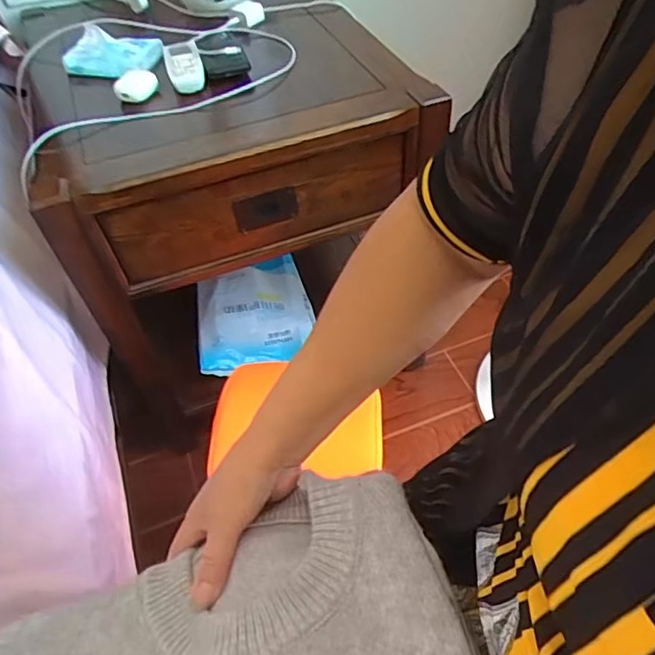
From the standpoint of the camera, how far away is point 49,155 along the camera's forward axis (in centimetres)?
73.8

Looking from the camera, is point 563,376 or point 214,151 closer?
point 563,376

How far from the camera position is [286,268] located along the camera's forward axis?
1.224m

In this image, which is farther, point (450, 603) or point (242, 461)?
point (242, 461)

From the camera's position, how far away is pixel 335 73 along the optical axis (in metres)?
0.863

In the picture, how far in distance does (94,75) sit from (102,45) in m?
0.063

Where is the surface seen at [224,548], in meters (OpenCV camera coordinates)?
(-0.072, 0.154, 0.375)

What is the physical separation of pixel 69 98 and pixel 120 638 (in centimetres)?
86.9

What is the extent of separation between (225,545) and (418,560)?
0.139 meters

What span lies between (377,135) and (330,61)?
0.201m

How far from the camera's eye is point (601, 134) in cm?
19.5

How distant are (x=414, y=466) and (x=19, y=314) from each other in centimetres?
72.0

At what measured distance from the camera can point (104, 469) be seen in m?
0.716

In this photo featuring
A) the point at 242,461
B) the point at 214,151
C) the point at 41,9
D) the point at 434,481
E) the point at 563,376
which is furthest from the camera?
the point at 41,9

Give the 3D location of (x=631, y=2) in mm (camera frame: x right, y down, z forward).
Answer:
(100, -106, 179)

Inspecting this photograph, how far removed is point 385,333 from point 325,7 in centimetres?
82.7

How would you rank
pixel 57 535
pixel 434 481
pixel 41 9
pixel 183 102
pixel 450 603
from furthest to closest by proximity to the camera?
pixel 41 9 → pixel 183 102 → pixel 57 535 → pixel 434 481 → pixel 450 603

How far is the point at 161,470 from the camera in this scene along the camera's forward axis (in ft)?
3.631

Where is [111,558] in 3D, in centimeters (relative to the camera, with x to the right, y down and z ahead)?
(-24.3, 26.1, 61.1)

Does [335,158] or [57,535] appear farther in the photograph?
[335,158]

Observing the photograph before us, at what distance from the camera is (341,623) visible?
0.305 metres

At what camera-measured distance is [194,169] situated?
2.291 ft

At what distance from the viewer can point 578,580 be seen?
0.194 m
